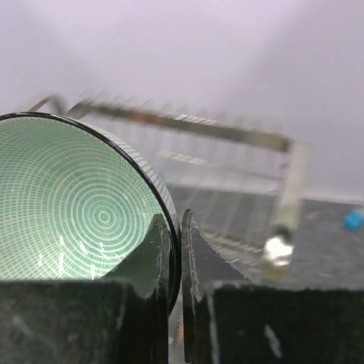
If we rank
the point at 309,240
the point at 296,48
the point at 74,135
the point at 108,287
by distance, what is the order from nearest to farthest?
the point at 108,287 → the point at 74,135 → the point at 296,48 → the point at 309,240

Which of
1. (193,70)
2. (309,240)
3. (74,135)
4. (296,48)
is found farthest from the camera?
(309,240)

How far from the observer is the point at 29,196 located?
0.538 feet

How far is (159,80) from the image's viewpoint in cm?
75.5

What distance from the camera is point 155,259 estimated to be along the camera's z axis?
9.1 centimetres

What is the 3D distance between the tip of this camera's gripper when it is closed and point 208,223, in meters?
0.684

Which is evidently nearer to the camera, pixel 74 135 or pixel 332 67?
pixel 74 135

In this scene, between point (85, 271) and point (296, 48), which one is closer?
point (85, 271)

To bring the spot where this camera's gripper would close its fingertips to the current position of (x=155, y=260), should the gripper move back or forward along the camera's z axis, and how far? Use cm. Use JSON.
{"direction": "back", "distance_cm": 5.9}

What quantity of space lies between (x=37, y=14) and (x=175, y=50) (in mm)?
310

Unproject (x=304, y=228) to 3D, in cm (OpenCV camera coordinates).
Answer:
(30.1, 11.3, 80.6)

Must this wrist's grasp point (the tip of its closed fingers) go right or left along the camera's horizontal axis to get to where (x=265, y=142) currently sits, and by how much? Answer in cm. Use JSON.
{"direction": "right", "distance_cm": 11.8}

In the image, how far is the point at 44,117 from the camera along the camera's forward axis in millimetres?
124

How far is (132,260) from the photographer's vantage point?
0.091m

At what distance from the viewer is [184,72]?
2.396 ft

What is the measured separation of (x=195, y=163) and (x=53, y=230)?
0.741 m

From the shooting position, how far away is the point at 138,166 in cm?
11.6

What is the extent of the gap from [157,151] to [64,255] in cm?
73.7

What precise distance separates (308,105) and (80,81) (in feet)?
1.767

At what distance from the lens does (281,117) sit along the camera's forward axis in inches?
29.85

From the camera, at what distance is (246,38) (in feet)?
2.155

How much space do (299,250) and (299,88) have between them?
1.193 feet

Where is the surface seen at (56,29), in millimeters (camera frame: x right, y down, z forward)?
(-278, -337, 721)

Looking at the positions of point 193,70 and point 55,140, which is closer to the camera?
point 55,140

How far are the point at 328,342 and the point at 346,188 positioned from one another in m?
0.929

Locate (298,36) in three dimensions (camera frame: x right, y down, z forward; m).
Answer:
(0.227, -0.283, 0.637)

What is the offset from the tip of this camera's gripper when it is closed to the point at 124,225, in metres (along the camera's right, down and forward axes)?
(-0.026, 0.004, 0.015)
